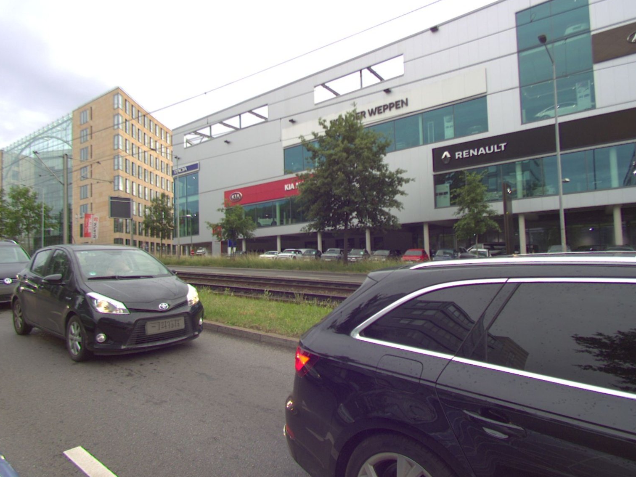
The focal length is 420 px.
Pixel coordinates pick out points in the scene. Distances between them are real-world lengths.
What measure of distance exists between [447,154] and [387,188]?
10668mm

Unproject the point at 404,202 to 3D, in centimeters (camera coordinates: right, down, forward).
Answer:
(779, -315, 3821)

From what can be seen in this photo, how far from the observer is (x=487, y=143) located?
33.7 metres

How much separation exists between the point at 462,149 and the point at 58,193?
31988 millimetres

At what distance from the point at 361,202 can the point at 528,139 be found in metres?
14.3

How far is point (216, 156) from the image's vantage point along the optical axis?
55.4 m

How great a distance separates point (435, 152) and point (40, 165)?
1165 inches

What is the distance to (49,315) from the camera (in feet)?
20.0

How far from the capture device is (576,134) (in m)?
30.0

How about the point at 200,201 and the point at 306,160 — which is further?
the point at 200,201

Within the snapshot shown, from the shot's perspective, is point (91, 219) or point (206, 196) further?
point (91, 219)

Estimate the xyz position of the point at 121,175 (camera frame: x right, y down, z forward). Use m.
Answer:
(-33.49, -10.52, 71.03)

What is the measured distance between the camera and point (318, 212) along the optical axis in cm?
2894

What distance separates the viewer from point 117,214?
46.8 metres

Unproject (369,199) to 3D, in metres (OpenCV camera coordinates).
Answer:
(3.42, -2.51, 27.95)

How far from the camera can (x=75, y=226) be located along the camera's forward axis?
7138 centimetres

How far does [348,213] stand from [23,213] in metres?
60.7

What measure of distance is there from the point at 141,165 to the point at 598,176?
7350 cm

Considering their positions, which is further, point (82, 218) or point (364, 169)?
point (82, 218)

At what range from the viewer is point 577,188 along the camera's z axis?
98.7ft

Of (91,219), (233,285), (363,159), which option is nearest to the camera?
(233,285)

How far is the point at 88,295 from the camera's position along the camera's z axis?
17.3 feet

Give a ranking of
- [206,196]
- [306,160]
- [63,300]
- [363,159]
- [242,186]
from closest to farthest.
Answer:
[63,300], [363,159], [306,160], [242,186], [206,196]
